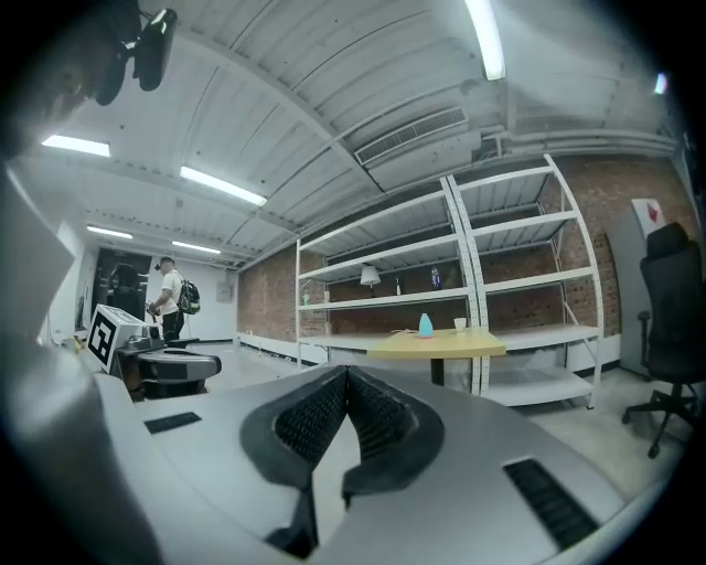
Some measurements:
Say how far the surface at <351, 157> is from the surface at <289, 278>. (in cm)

259.4 centimetres

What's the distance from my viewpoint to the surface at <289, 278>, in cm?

345.4 centimetres

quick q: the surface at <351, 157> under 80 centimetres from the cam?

No

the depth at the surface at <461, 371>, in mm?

1452 millimetres

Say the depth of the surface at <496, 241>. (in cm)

117.1 centimetres

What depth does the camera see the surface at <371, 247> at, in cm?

226.5 centimetres

